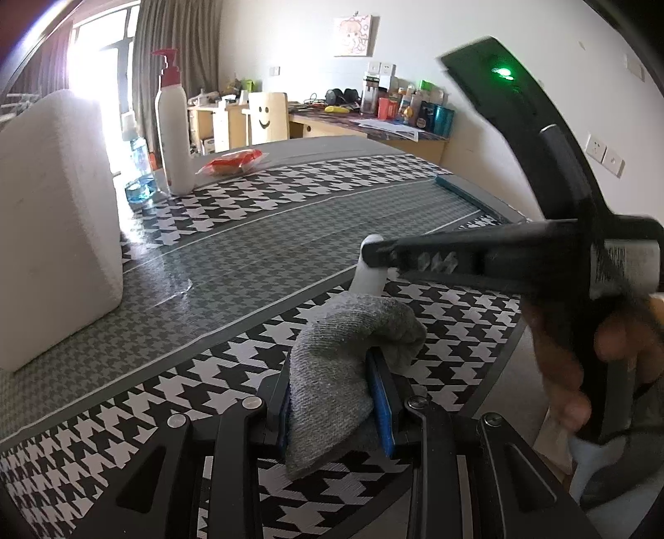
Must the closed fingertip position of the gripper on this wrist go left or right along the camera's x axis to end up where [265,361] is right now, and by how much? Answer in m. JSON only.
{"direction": "left", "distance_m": 0.037}

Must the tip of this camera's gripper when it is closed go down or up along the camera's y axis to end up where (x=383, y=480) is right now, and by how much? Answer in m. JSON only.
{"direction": "down", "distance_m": 0.055}

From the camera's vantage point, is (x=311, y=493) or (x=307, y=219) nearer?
(x=311, y=493)

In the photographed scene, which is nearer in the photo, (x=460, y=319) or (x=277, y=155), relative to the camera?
(x=460, y=319)

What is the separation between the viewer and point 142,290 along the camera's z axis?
6.17 inches

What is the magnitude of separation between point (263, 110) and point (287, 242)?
1090mm

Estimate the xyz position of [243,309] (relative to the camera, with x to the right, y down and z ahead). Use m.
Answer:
(-0.058, 0.013, 0.158)

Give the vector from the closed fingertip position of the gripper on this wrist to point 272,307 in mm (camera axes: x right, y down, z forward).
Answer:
(-39, -23, 31)

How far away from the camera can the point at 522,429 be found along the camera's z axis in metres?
0.109

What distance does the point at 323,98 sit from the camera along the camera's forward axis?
1374 mm

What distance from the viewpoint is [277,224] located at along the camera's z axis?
23.0 cm

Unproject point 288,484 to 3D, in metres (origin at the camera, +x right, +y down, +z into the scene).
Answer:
(-0.020, 0.088, 0.089)

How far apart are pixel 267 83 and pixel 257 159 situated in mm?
2187

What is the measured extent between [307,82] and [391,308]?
1959 millimetres

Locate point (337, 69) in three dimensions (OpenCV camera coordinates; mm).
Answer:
(23, -1377, 1158)

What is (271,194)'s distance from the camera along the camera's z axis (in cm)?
27.8

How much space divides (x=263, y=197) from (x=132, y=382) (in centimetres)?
23.1

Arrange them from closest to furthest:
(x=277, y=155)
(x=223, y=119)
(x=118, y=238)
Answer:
(x=118, y=238)
(x=277, y=155)
(x=223, y=119)

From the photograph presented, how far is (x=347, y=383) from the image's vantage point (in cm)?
9.3

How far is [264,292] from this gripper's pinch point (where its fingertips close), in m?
0.069

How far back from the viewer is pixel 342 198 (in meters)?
0.283

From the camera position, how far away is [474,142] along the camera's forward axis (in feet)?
2.859

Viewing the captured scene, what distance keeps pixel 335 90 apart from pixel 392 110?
33.6 centimetres

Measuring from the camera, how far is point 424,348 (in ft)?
0.494

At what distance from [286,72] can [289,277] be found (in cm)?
217.0

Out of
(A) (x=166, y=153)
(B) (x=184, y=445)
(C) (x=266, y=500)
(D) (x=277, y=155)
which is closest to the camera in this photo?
(B) (x=184, y=445)

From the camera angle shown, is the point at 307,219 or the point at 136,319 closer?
the point at 136,319
